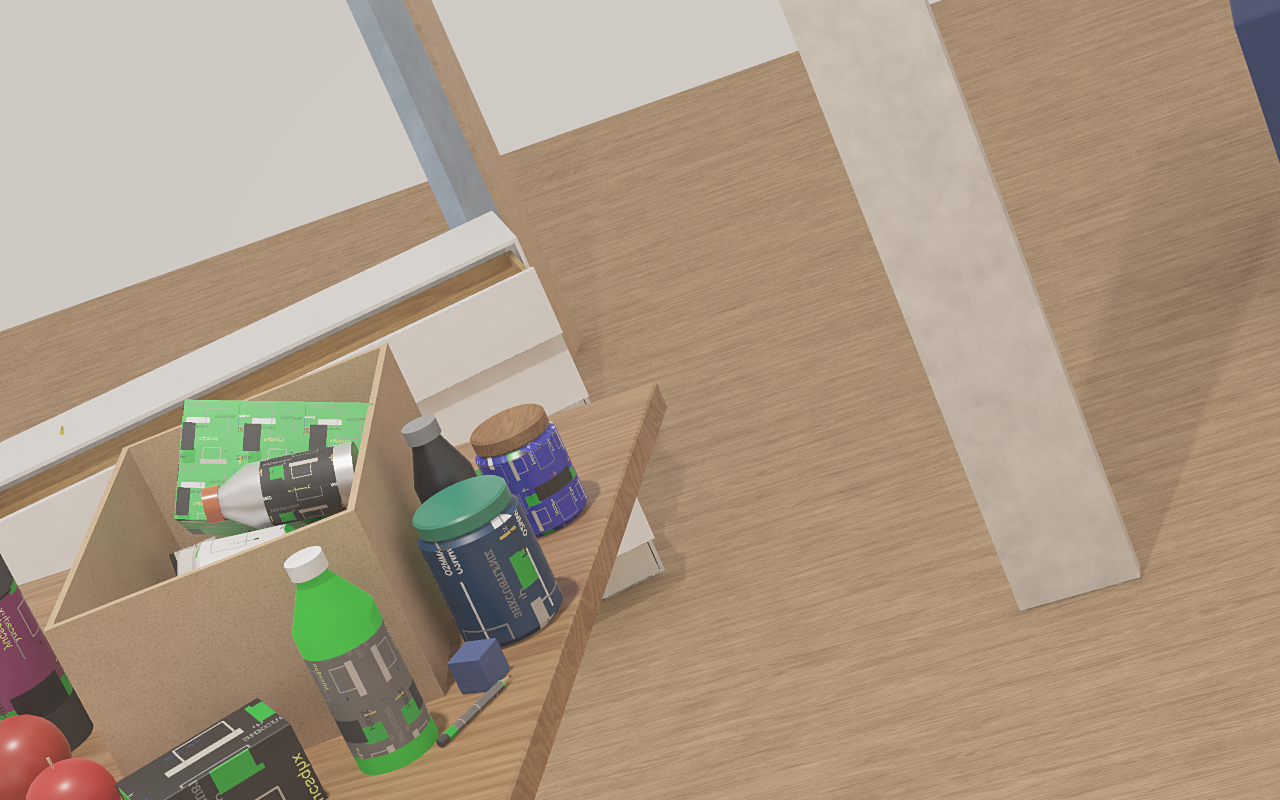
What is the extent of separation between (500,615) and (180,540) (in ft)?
1.49

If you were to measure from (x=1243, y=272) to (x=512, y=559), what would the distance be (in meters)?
2.44

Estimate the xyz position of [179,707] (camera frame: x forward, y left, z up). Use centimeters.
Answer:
(204.6, 35.7, -23.8)

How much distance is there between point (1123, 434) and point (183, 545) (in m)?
1.85

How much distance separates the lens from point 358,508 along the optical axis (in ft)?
6.58

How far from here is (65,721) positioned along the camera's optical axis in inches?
88.20

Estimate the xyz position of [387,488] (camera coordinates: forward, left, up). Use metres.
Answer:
(2.128, 0.203, -0.071)

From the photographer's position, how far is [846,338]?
4.67 meters

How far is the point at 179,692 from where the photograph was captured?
2042 mm

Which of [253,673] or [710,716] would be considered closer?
[253,673]

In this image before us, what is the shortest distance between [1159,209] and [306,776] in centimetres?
297.7

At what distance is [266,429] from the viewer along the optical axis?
2205mm

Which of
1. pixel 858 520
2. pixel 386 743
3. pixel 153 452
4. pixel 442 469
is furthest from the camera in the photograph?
pixel 858 520

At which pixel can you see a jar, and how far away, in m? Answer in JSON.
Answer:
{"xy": [487, 561], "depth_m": 2.055}

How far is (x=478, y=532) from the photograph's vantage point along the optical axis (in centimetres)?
205.1

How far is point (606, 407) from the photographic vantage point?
2486 millimetres

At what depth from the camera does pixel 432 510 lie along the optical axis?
2.08 metres

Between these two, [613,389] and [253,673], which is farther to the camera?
[613,389]
